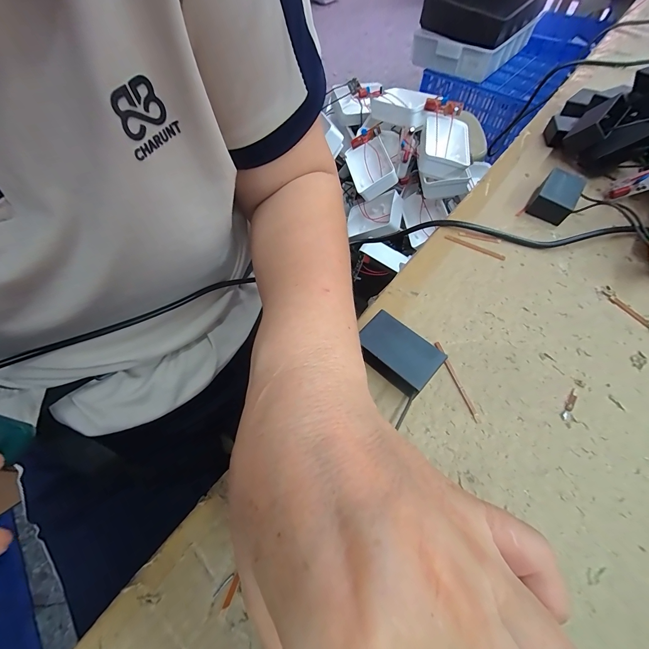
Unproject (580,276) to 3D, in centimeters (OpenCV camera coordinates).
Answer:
(19.2, -3.6, 22.6)

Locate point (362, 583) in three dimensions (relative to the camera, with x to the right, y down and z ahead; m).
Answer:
(0.009, 0.058, 0.067)

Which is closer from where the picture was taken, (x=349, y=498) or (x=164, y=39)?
(x=349, y=498)

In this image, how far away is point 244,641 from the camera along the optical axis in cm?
12.5

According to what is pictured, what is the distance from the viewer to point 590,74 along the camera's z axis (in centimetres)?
40.6

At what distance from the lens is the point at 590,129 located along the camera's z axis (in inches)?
10.54

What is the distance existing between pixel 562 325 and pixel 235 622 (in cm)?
24.7

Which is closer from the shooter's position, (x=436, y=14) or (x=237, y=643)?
(x=237, y=643)

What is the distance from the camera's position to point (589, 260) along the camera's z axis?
9.21 inches

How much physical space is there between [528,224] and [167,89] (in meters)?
0.271

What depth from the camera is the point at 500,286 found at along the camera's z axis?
0.722 ft

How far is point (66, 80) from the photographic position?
0.392 feet

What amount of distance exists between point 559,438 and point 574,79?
1.678 feet

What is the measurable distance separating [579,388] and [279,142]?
234 mm

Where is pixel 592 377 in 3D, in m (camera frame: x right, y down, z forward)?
(0.163, 0.032, 0.183)

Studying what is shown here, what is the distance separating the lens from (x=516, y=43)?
4.195ft

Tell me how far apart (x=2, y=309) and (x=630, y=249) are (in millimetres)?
415

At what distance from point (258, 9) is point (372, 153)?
12.63 inches

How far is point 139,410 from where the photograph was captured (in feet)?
0.868

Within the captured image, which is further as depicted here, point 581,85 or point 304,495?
point 581,85

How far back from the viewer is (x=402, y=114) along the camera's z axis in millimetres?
407

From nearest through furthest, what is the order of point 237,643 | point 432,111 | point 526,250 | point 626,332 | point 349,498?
point 349,498, point 237,643, point 626,332, point 526,250, point 432,111

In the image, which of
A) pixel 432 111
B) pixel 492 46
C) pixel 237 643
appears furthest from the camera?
pixel 492 46
